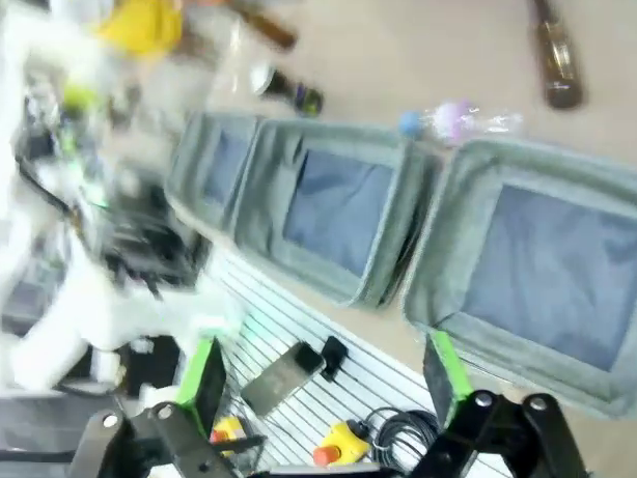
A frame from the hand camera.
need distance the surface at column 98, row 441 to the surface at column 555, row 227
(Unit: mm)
Looks like 433 millimetres.
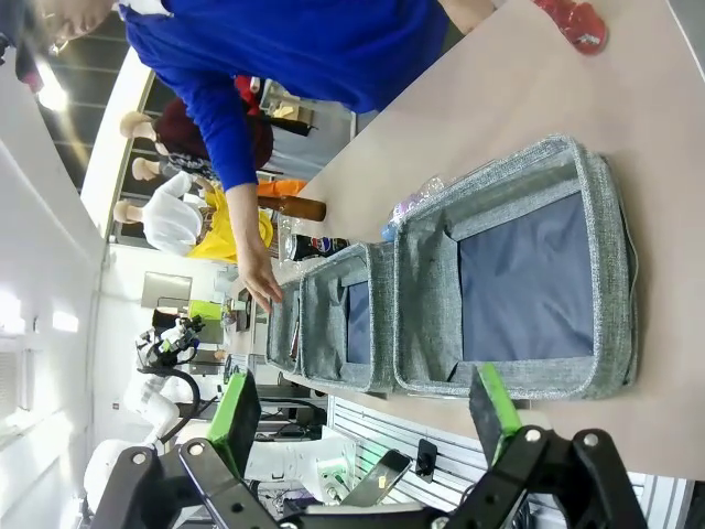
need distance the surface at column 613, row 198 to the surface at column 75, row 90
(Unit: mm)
Looks like 6378 millimetres.
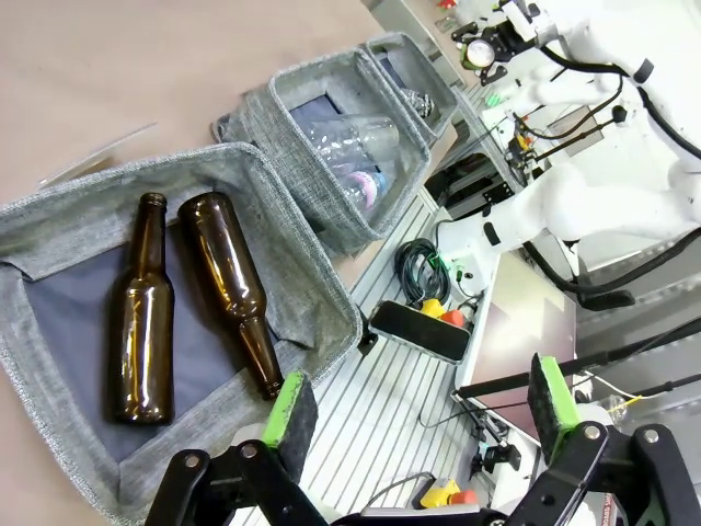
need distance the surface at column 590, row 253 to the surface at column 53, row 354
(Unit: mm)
Looks like 3885 millimetres.
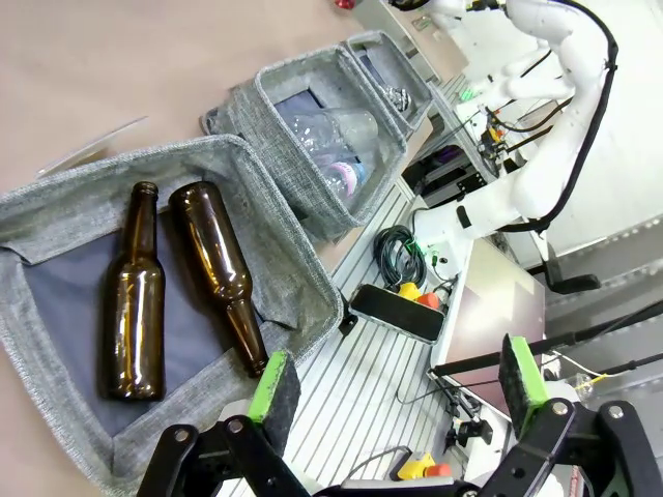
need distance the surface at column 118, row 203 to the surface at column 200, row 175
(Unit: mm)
Looks like 98 millimetres.
